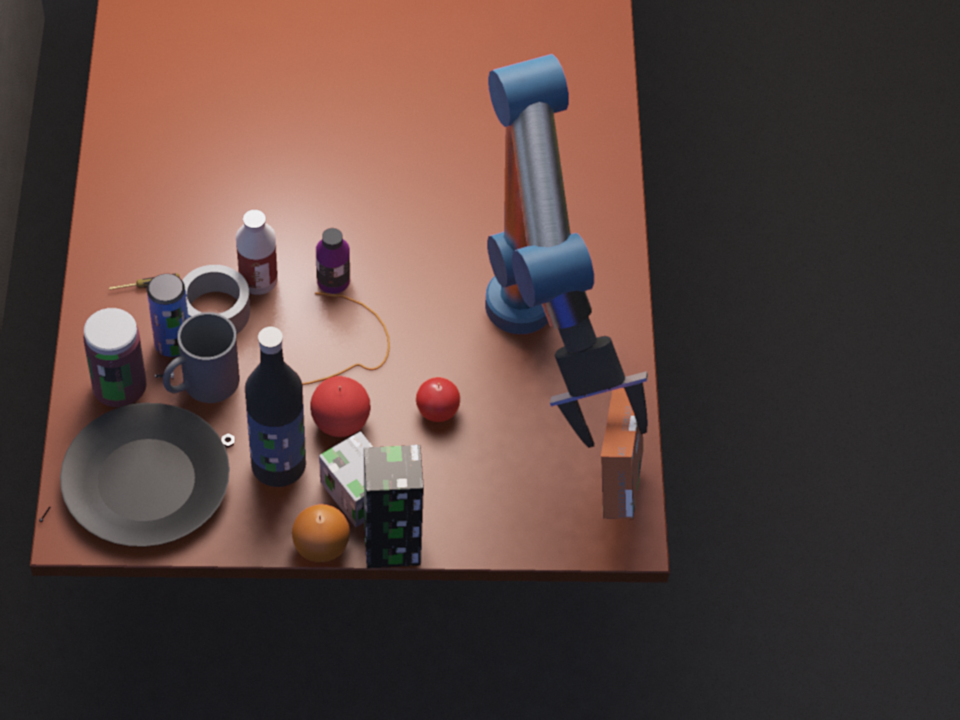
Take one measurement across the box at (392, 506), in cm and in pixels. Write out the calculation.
Real size ≈ 7.4 cm
Endpoints: (364, 506), (422, 506)
Size in the image = 422 - 364 = 58 px
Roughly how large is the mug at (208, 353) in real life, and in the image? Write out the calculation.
Real size ≈ 12.3 cm
Endpoints: (195, 398), (220, 315)
Size in the image = √((220 - 195)² + (398 - 315)²) = 87 px
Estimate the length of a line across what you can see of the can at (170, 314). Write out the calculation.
Real size ≈ 5.2 cm
Endpoints: (150, 317), (188, 313)
Size in the image = √((188 - 150)² + (317 - 313)²) = 38 px
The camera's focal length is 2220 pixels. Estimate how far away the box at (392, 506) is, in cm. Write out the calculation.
Distance = focal length · real size / size in the image = 2220 · 7.4 / 58 = 283.2 cm
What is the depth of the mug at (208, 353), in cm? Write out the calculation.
Distance = focal length · real size / size in the image = 2220 · 12.3 / 87 = 313.9 cm
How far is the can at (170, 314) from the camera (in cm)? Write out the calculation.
Distance = focal length · real size / size in the image = 2220 · 5.2 / 38 = 303.8 cm
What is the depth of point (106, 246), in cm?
324.4
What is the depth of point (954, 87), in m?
4.716
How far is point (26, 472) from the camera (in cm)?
408.0
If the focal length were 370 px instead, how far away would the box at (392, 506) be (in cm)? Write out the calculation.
Distance = focal length · real size / size in the image = 370 · 7.4 / 58 = 47.2 cm
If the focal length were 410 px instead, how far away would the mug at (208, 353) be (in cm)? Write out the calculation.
Distance = focal length · real size / size in the image = 410 · 12.3 / 87 = 58.0 cm
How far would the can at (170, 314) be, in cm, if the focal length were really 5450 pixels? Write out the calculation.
Distance = focal length · real size / size in the image = 5450 · 5.2 / 38 = 745.8 cm
